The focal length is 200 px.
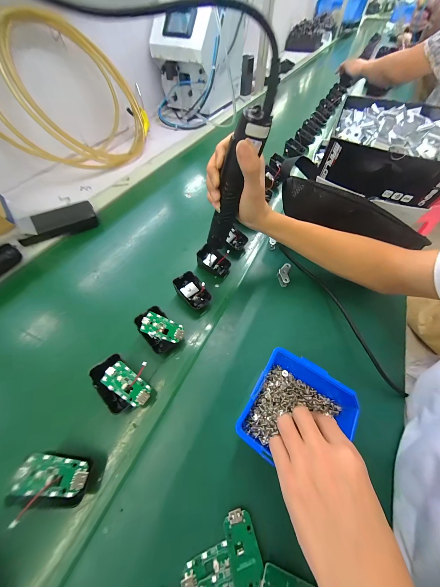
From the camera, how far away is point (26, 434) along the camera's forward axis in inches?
24.44

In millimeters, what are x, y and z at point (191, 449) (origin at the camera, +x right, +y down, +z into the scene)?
(-35, 192, 250)

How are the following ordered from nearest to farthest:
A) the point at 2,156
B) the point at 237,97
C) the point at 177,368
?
the point at 177,368 → the point at 2,156 → the point at 237,97

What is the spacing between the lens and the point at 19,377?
68.8 cm

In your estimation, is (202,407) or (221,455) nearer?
(221,455)

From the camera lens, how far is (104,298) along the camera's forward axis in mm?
865

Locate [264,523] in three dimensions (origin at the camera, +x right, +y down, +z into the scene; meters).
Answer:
(0.047, 0.241, 0.214)

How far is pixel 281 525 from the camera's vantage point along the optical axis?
0.703 feet

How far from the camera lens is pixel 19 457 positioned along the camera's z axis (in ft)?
1.89

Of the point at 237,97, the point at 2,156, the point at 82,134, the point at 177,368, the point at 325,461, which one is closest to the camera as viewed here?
the point at 325,461

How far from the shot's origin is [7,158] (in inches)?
21.06

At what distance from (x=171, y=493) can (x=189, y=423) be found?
0.226 ft

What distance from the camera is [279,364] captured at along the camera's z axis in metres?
0.28

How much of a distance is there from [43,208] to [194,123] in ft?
2.13

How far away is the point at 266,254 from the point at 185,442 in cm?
35.2

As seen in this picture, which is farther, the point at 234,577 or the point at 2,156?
the point at 2,156

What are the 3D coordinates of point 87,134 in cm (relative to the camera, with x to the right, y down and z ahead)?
(-46.2, -55.4, 70.7)

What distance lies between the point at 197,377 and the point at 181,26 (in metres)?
1.16

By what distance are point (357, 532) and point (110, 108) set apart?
1038 mm

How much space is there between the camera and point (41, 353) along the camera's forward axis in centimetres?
74.6

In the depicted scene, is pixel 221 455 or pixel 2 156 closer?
pixel 221 455

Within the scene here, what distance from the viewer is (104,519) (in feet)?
0.72

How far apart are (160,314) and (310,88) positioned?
2.81m
